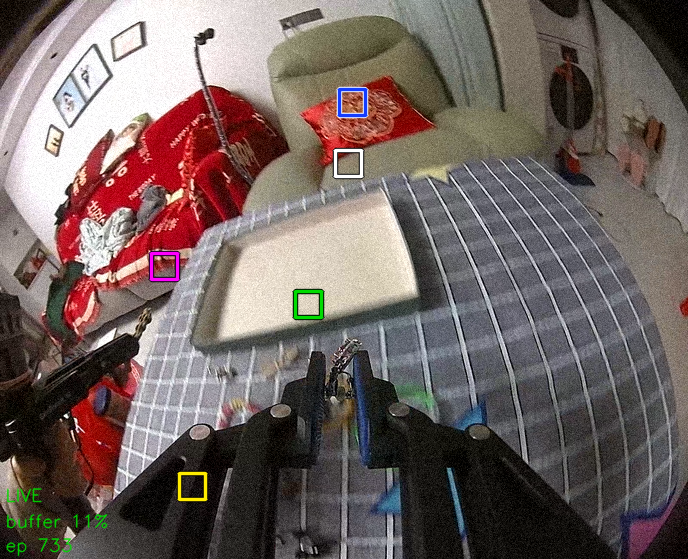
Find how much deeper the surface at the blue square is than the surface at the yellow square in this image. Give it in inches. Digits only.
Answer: 30.5
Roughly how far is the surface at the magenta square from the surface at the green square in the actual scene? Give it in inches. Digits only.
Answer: 43.7
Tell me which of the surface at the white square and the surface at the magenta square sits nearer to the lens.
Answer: surface at the white square
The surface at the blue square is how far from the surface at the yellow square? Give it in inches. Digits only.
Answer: 43.2
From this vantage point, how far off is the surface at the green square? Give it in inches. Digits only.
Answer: 12.8
